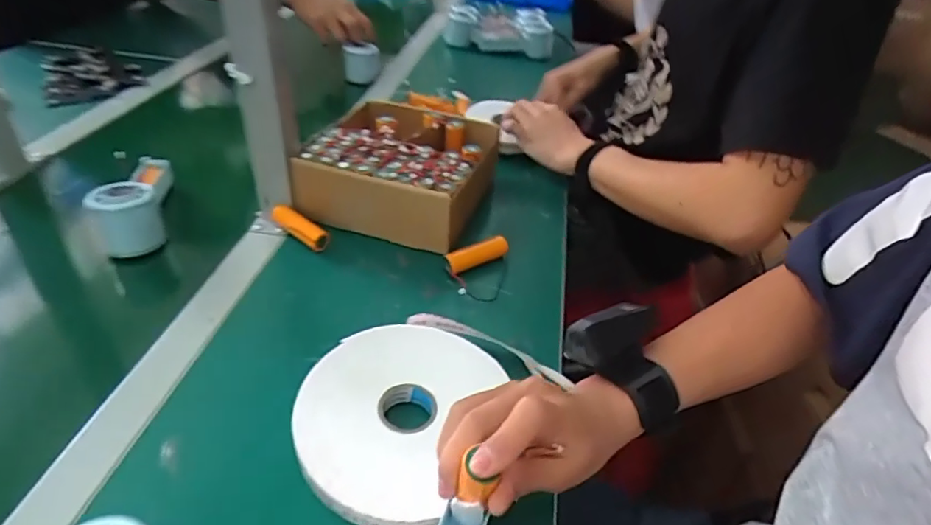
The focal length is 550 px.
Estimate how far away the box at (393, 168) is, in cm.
65.2
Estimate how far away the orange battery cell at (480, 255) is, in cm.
57.3
